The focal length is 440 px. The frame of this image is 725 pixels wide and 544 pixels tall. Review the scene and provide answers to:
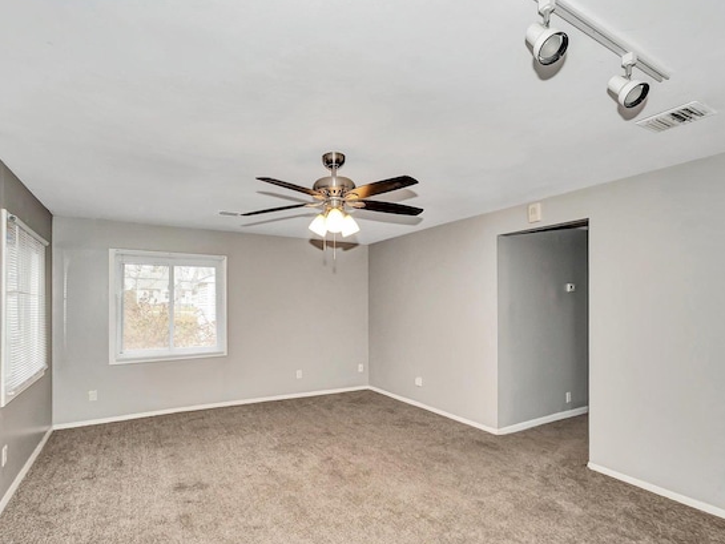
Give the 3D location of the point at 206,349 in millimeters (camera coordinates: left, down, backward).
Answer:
(2061, 1020, -5758)

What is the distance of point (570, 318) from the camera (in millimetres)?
5361

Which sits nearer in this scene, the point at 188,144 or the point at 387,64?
the point at 387,64

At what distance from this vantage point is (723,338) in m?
2.99

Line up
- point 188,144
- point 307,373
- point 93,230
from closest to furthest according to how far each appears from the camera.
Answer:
point 188,144
point 93,230
point 307,373

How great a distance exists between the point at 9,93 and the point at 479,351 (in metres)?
4.50

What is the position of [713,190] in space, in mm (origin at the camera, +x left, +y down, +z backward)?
(-2400, -555, -3067)

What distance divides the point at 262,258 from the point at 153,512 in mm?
3694

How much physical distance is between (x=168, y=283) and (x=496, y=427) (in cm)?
425

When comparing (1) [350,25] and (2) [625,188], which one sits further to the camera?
(2) [625,188]

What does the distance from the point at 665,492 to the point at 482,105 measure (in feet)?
10.1

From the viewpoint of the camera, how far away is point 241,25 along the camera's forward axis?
157cm

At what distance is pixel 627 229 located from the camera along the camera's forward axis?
140 inches

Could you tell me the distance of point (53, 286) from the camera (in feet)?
15.8

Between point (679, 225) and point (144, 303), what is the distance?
18.0 feet

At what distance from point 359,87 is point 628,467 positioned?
3.50 metres

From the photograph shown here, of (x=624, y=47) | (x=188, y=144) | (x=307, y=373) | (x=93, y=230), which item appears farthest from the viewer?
(x=307, y=373)

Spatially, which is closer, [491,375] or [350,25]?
[350,25]

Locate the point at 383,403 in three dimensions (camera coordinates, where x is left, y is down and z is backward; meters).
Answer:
(-0.28, 1.77, -5.94)

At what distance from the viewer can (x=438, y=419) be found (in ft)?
17.0

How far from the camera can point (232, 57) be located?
1.77 meters

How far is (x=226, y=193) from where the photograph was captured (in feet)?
12.9

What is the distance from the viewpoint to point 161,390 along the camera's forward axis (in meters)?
5.38
